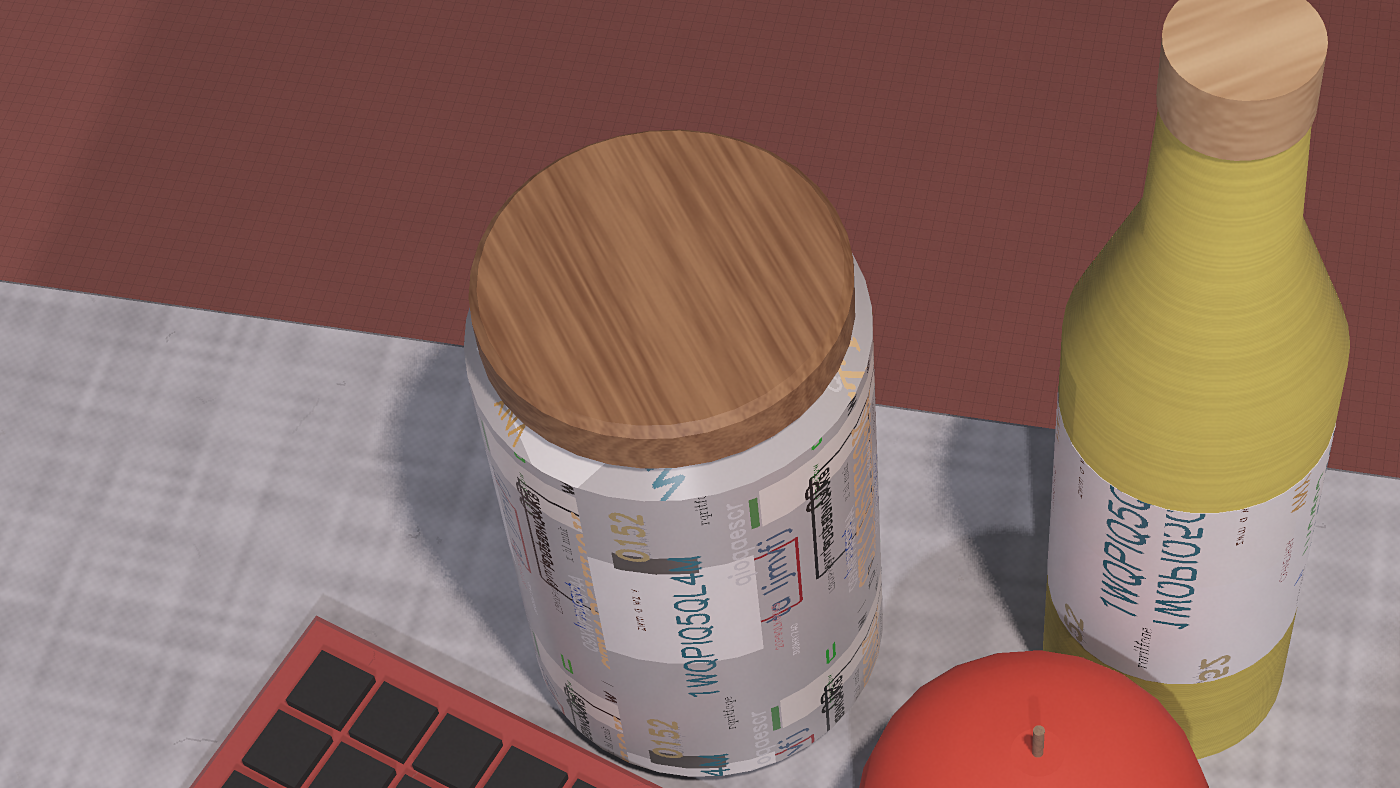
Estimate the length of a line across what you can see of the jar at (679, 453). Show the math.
Actual size ≈ 8.6 cm
Opposite edges: (488, 460), (876, 446)
Size in pixels = √((876 − 488)² + (460 − 446)²) = 388 px
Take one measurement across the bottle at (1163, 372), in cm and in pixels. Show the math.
Actual size ≈ 5.8 cm
Opposite edges: (1060, 366), (1343, 385)
Size in pixels = √((1343 − 1060)² + (385 − 366)²) = 284 px
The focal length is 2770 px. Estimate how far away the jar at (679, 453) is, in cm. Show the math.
Depth = focal length × actual size ÷ size in pixels = 2770 × 8.6 ÷ 388 = 61.4 cm
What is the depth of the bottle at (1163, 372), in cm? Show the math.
Depth = focal length × actual size ÷ size in pixels = 2770 × 5.8 ÷ 284 = 56.6 cm
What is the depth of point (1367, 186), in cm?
182.9
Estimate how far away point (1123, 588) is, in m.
0.620
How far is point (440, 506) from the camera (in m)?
0.738
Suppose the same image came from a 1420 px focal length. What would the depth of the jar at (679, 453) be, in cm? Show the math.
Depth = focal length × actual size ÷ size in pixels = 1420 × 8.6 ÷ 388 = 31.5 cm
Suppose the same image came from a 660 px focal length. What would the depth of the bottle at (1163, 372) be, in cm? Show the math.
Depth = focal length × actual size ÷ size in pixels = 660 × 5.8 ÷ 284 = 13.5 cm
